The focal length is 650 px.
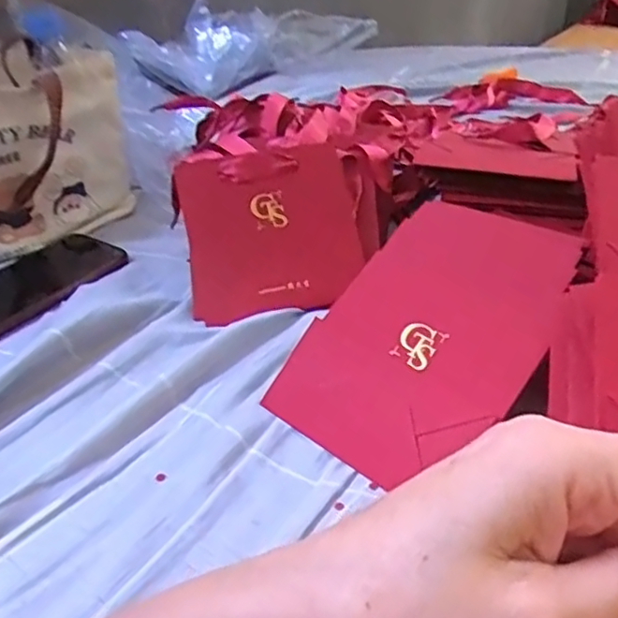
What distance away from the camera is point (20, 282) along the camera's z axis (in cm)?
61.5

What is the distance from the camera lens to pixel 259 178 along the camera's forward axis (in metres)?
0.541

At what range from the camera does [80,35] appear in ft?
2.442

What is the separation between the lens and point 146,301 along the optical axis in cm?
52.4

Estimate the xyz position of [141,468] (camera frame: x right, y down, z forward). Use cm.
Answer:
(-10.2, 9.7, 39.6)

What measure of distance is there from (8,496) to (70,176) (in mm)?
348

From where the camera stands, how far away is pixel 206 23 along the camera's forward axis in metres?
0.965

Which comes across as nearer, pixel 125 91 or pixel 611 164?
pixel 611 164

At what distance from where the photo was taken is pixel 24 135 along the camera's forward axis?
0.568 m

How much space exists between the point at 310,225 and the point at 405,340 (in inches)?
6.56

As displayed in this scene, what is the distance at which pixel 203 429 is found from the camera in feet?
1.357

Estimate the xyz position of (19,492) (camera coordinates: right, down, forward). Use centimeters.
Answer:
(-16.5, 10.4, 37.2)

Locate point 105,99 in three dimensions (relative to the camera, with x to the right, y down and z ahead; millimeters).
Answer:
(-198, -204, 630)

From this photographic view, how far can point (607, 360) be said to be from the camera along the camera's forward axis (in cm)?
33.9

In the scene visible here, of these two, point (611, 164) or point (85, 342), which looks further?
point (85, 342)

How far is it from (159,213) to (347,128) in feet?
0.753

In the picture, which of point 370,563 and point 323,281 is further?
point 323,281

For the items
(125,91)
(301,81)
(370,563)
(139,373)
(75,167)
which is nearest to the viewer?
(370,563)

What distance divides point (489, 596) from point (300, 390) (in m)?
0.283

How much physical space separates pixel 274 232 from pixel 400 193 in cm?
20.5

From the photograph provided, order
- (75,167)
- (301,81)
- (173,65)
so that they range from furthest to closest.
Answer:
(301,81) > (173,65) > (75,167)

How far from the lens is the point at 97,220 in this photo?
647 mm

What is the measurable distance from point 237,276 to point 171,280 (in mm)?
76
